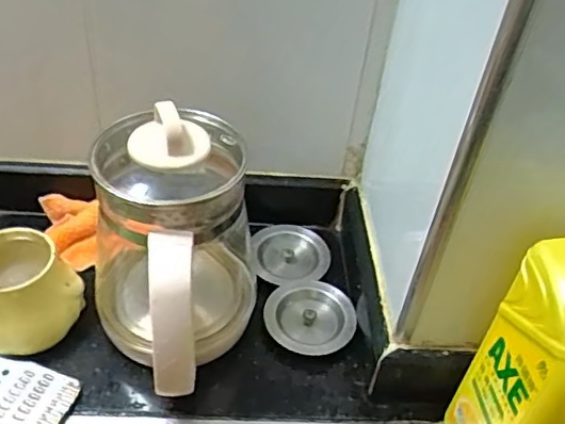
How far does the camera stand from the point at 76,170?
2.038 ft

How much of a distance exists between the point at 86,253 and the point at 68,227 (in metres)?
0.04

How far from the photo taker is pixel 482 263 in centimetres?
54.9

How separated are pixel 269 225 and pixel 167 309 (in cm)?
26.0

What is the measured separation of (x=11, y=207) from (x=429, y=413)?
18.33 inches

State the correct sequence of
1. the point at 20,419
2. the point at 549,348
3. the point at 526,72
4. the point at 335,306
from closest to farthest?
the point at 549,348, the point at 526,72, the point at 20,419, the point at 335,306

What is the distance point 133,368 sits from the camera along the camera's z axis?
0.52 meters

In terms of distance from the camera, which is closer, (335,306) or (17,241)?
(17,241)

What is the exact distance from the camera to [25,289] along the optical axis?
0.48m

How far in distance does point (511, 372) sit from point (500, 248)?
16.4 cm

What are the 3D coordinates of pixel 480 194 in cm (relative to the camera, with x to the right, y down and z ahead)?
(16.3, -1.4, 49.7)

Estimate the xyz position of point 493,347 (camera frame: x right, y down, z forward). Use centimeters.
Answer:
(14.3, 9.2, 41.0)

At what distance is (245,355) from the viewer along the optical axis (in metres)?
0.54

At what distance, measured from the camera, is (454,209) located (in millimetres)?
395

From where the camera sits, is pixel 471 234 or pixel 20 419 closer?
pixel 20 419

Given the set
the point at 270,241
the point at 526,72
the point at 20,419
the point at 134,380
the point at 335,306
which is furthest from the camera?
the point at 270,241

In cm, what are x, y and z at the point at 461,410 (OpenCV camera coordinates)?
(13.7, 15.3, 46.3)

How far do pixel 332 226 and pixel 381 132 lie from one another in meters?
0.12

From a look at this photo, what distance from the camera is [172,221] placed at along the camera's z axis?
41.7 centimetres

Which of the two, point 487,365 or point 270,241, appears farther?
point 270,241

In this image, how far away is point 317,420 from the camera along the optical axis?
49.9 centimetres

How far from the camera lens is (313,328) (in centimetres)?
56.4

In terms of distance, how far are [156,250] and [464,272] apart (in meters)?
0.30
